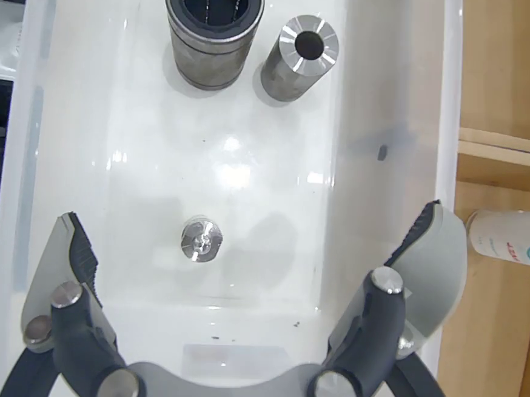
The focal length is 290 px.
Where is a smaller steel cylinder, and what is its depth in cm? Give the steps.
Location: (299, 58)
Edges: (274, 46), (325, 73)
Apparent size = √((325 − 274)² + (73 − 46)²) = 58 px
Actual size ≈ 3.6 cm
Distance from the camera = focal length × actual size ÷ apparent size = 290 × 3.6 ÷ 58 = 18.0 cm
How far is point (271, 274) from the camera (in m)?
0.227
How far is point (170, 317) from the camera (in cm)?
21.5
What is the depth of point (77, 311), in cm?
7.8
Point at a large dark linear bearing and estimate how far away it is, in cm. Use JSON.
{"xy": [213, 28], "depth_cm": 14.8}
